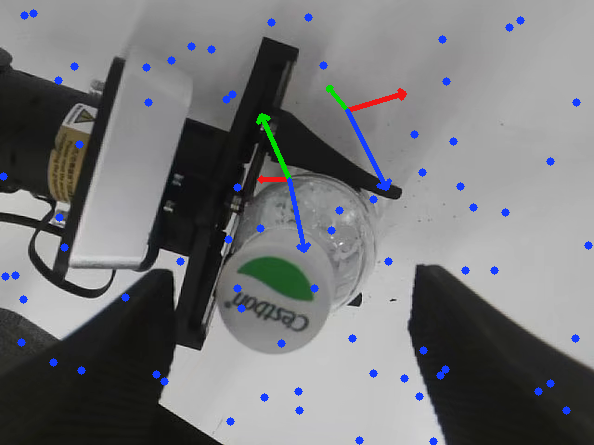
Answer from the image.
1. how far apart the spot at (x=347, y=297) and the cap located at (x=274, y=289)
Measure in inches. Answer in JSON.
{"value_in": 2.1}
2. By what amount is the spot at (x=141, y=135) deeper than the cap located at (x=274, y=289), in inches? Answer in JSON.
{"value_in": 0.9}
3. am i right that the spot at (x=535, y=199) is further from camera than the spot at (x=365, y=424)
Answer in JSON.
{"value": false}
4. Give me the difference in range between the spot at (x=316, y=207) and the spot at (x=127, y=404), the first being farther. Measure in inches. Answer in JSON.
{"value_in": 3.2}
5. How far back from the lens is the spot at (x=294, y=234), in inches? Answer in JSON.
{"value_in": 5.1}
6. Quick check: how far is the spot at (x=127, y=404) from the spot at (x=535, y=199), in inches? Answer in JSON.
{"value_in": 10.0}
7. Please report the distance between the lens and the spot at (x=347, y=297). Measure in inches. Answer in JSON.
{"value_in": 6.5}
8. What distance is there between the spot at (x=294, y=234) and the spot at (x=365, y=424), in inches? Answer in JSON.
{"value_in": 9.6}
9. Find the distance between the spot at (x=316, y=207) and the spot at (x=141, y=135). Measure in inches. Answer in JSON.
{"value_in": 2.6}
